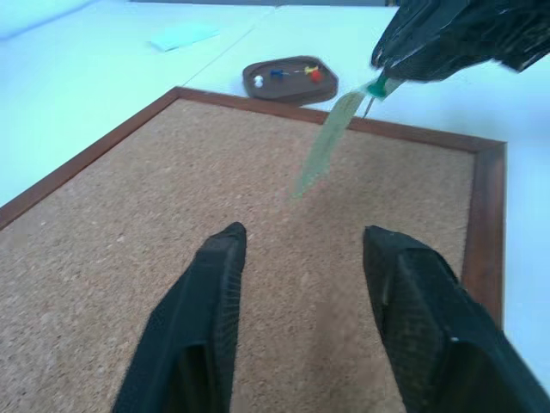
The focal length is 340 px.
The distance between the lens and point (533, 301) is 0.160 m.
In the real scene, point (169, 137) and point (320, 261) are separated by 0.168 m, point to point.
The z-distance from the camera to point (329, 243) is 0.181 m.
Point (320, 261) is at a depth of 0.173 m.
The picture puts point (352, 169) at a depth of 0.224 m.
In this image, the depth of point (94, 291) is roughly 0.168 m.
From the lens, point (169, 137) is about 0.270 m away.
